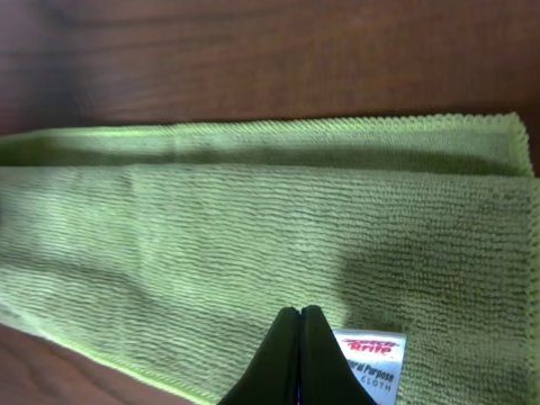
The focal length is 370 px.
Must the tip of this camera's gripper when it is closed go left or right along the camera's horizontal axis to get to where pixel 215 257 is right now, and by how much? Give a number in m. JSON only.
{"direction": "left", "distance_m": 0.027}

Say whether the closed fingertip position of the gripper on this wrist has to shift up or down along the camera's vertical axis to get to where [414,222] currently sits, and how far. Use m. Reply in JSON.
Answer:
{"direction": "up", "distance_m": 0.029}

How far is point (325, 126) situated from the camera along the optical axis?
0.473 ft

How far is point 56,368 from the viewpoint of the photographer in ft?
0.701

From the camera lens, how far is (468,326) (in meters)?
0.092

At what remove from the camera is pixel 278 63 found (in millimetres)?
163

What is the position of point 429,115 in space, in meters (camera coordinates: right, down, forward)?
(0.058, -0.032, 0.128)

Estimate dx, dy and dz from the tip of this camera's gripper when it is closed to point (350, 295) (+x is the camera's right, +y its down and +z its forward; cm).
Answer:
(1.7, -0.6, 1.6)

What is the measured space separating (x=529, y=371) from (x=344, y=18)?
139mm

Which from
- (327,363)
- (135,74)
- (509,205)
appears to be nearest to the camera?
(327,363)

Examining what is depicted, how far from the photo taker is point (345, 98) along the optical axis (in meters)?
0.145

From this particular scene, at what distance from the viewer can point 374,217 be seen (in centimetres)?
10.7

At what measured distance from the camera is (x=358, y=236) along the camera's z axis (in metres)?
0.109

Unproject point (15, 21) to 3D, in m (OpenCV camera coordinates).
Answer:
(-0.185, -0.132, 0.278)

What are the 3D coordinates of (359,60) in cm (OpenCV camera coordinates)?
(3.6, -5.7, 14.4)

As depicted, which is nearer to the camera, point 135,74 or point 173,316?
point 173,316

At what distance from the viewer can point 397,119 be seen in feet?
0.418

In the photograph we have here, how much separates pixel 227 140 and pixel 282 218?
2.38 inches

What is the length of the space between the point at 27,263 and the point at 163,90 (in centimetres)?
10.8

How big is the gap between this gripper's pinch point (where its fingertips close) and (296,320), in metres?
0.011

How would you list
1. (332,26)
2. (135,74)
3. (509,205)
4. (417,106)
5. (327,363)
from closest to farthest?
1. (327,363)
2. (509,205)
3. (417,106)
4. (332,26)
5. (135,74)

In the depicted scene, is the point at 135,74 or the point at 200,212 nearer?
the point at 200,212

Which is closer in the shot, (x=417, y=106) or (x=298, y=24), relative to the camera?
(x=417, y=106)

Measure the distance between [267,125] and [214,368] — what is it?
9.8 centimetres

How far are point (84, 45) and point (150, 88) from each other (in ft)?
0.231

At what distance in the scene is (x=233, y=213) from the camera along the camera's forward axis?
134mm

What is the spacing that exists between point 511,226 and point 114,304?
152 mm
